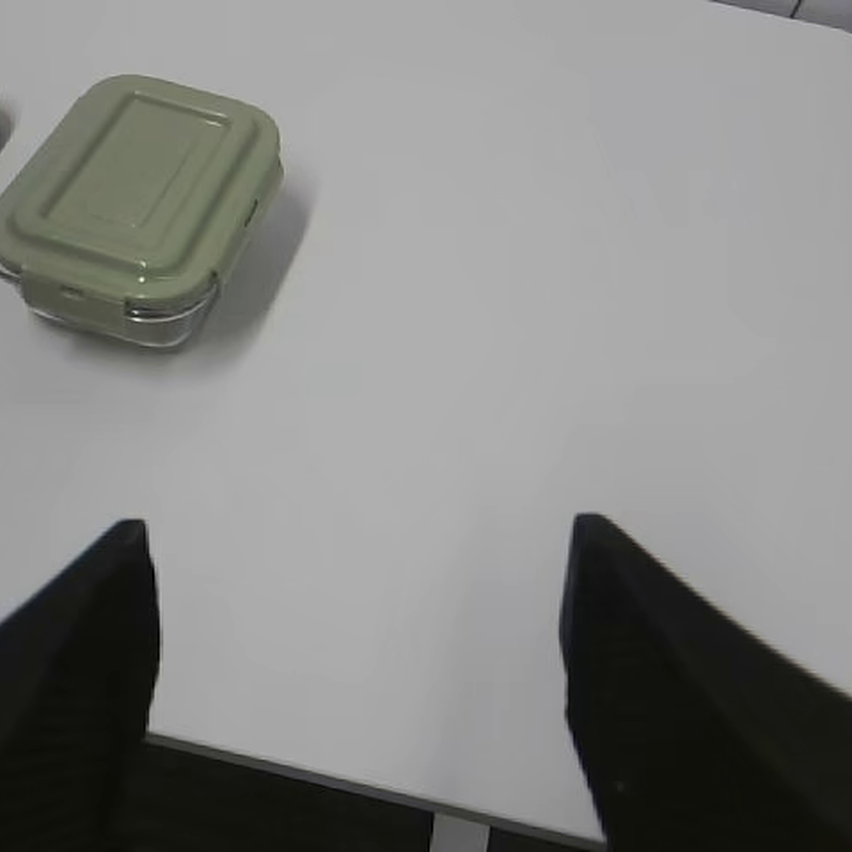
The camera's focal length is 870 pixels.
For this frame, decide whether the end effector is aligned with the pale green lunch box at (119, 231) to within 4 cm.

no

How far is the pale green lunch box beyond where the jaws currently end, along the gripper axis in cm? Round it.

28

